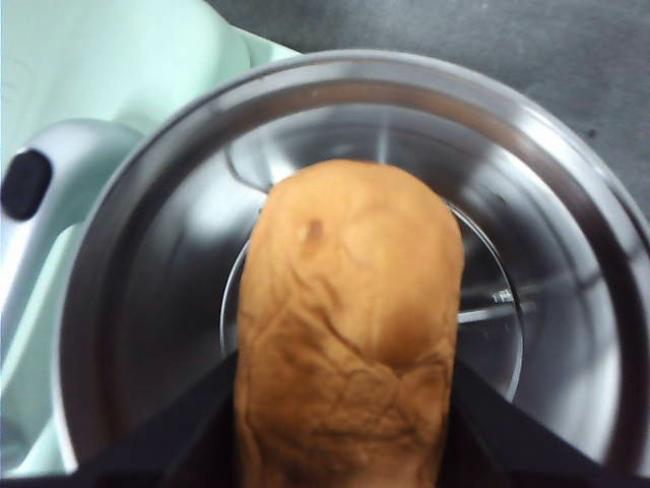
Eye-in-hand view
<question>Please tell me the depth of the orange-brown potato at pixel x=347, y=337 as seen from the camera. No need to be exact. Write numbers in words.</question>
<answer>seventy-eight millimetres</answer>
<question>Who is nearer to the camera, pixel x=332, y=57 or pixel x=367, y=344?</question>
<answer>pixel x=367, y=344</answer>
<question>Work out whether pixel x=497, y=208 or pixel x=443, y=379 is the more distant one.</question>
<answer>pixel x=497, y=208</answer>
